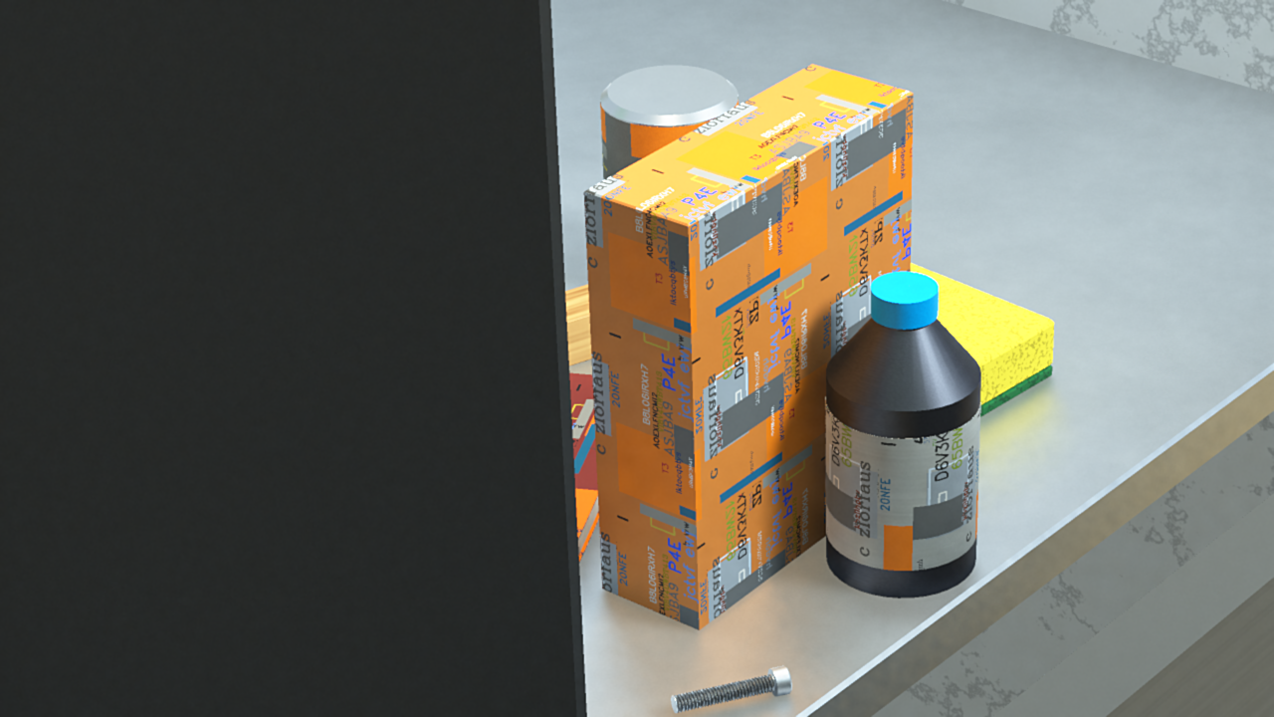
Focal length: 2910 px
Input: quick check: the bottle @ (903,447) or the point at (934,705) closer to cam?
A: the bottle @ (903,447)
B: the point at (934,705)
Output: A
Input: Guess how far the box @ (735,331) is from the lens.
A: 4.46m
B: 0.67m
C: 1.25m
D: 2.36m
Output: C
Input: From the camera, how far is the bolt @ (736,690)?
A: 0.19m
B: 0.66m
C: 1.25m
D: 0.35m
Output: C
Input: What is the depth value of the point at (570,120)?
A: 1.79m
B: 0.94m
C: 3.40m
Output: A
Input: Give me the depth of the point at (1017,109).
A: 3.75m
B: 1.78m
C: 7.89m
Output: B
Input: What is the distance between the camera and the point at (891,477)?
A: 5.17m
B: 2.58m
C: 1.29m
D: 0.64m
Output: C
